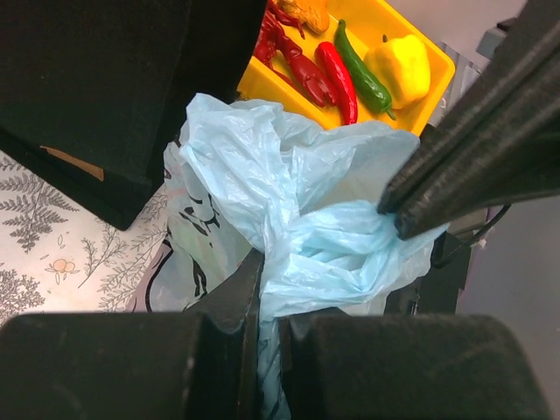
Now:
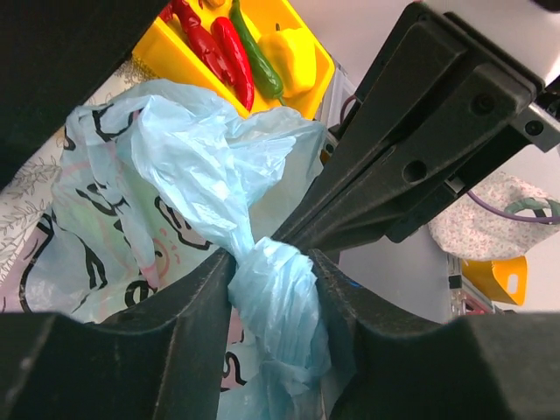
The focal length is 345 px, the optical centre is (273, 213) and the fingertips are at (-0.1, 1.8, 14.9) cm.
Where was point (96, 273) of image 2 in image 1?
[200, 283]
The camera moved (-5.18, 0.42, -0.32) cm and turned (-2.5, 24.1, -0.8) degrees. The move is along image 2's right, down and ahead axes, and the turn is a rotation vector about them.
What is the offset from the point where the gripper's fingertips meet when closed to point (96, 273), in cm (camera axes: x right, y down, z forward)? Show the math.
Match in image 1: (200, 283)
Lens distortion: small
Without the rotation = (200, 283) rotated by (2.5, -24.1, 0.8) degrees = (22, 278)
Parallax in x = 22 - 96 = -74 px
Pixels from centre = 22 - 273 = -251 px
Depth = (focal length * move right - pixels from centre * move ahead) / parallax = (345 * (-5.18) - (-251) * (-0.32)) / (-74) = (-1787.1 - 80.32) / (-74) = -1867.42 / (-74) = 25.2 cm
Right of the camera ~ -13.0 cm
Down from the camera ~ 4.5 cm
Offset = (right, down, depth) - fingertips = (-13.0, 4.5, 25.2) - (-0.1, 1.8, 14.9) = (-12.9, 2.7, 10.3) cm
Would the fingertips close on that exact spot? no
